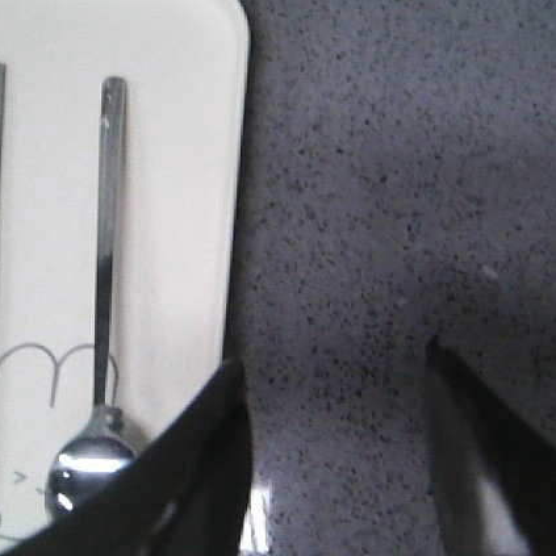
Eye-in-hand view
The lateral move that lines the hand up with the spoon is 8.6 centimetres left.
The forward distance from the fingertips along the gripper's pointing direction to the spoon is 9.3 centimetres.
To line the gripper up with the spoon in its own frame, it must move 8.8 centimetres down.
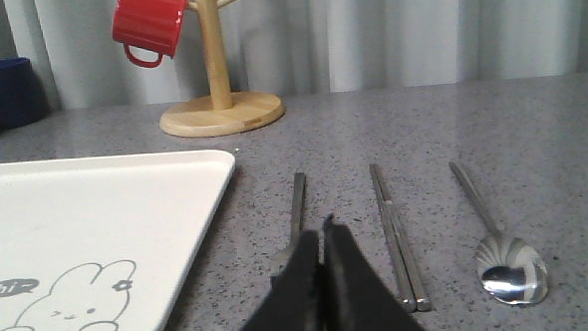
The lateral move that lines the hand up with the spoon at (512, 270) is 10.6 centimetres right.
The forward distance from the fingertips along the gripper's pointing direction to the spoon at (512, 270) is 13.4 centimetres.
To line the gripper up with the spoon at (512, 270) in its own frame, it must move 10.0 centimetres down.
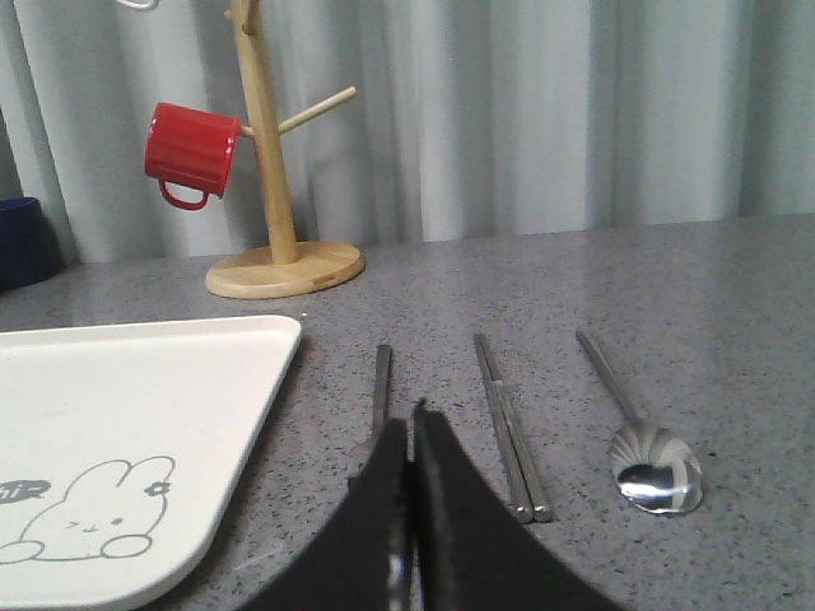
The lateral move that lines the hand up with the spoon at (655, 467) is 10.7 centimetres right.
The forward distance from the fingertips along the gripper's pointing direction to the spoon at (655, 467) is 13.6 centimetres.
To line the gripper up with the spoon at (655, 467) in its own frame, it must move 10.0 centimetres down.
